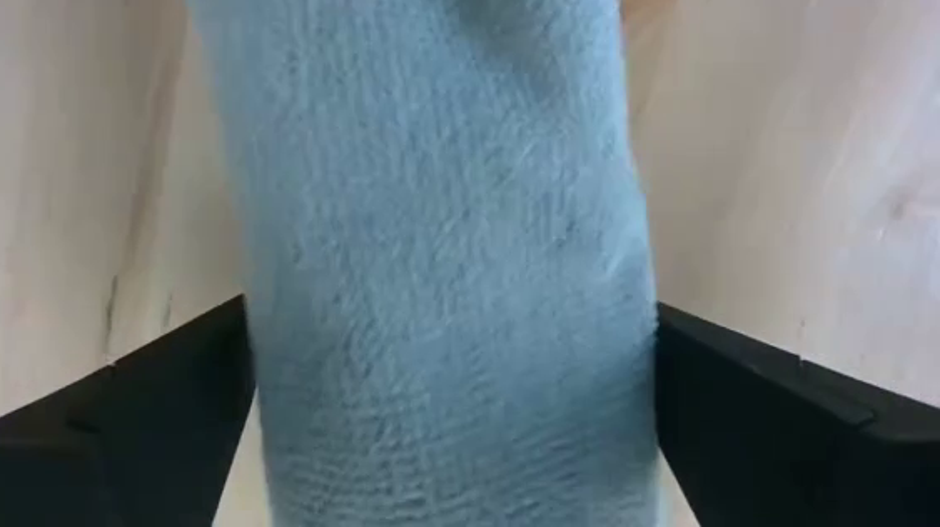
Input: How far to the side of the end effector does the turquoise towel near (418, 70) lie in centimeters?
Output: left: 0.9
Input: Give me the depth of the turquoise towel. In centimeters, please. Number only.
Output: 8.3
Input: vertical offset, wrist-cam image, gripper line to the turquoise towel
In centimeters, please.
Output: up: 4.9
